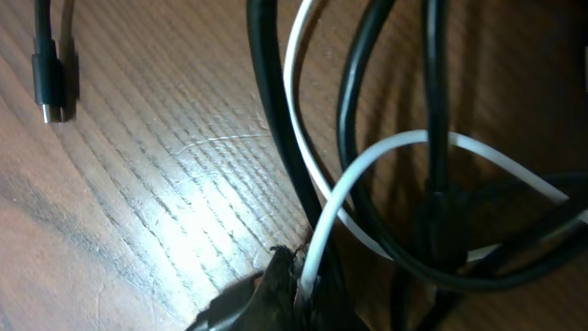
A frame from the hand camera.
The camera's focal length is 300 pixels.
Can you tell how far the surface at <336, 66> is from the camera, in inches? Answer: 4.1 in, roughly.
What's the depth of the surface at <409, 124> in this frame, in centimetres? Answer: I'd estimate 10.1 cm.
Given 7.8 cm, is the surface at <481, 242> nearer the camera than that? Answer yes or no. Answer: no
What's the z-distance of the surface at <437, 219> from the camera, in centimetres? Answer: Depth: 8.5 cm.
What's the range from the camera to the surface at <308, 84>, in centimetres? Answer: Roughly 10.5 cm.
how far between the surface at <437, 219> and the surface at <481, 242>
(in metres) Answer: Roughly 0.028 m in a straight line.
